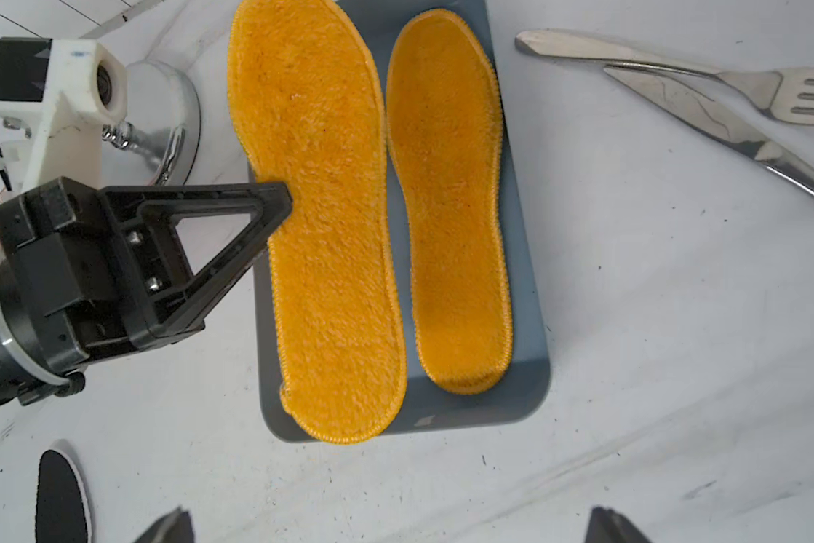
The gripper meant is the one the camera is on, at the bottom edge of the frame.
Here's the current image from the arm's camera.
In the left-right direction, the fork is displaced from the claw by 20cm to the right.
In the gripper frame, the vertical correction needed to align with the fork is 5cm up.
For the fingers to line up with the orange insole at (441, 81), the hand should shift 3cm to the right.
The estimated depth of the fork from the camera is 24cm.
